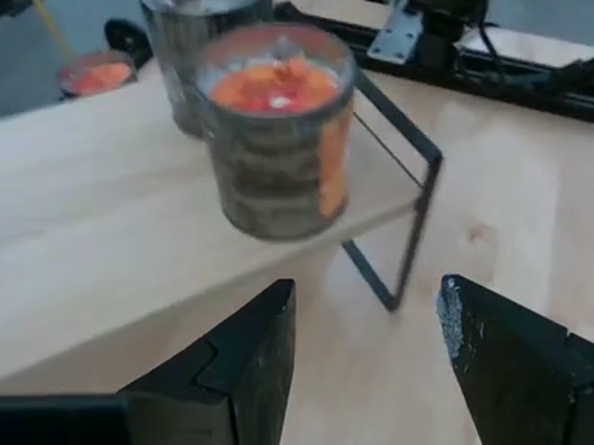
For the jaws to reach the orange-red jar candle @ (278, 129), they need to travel 29 millimeters to the left, 22 millimeters up and 100 millimeters forward.
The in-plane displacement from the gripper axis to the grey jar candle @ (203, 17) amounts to 74 millimeters to the left and 70 millimeters up.
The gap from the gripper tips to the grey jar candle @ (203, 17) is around 196 millimeters.
